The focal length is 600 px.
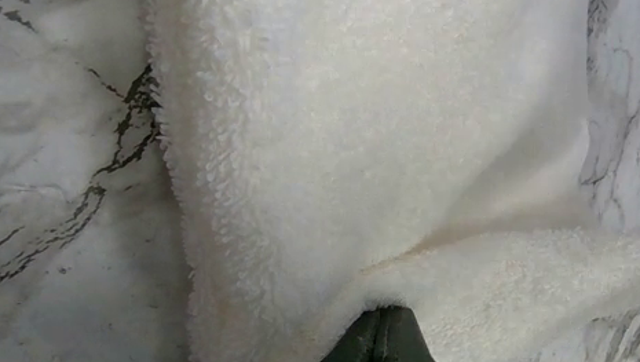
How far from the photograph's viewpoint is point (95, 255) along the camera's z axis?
4.33 inches

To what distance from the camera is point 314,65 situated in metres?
0.12

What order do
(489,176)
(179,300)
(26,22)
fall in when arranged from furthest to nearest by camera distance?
1. (489,176)
2. (179,300)
3. (26,22)

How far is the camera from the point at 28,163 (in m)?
0.10

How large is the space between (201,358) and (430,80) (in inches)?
3.14

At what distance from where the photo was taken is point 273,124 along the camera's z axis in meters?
0.12

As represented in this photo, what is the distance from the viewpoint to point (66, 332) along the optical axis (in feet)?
0.35

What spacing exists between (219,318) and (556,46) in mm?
127

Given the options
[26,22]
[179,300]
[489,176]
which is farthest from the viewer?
[489,176]

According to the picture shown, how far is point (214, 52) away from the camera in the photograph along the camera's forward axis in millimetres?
107

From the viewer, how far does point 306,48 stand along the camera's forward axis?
0.12m

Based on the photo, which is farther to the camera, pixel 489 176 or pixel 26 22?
pixel 489 176

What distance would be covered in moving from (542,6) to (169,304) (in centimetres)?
12.7

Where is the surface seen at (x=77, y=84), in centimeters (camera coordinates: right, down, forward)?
(-3.9, -1.5, 10.6)

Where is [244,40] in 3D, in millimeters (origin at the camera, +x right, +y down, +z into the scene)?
(-13, -24, 110)

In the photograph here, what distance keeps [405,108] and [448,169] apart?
0.02m

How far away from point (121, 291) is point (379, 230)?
5.6 centimetres

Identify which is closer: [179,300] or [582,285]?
[179,300]

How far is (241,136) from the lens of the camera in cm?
11.2

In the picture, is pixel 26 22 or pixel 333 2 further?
pixel 333 2

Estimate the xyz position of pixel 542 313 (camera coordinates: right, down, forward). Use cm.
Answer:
(6.5, 3.8, 16.5)

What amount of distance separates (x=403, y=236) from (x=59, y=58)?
0.262 feet

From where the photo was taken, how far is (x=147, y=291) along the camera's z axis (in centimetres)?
11.7
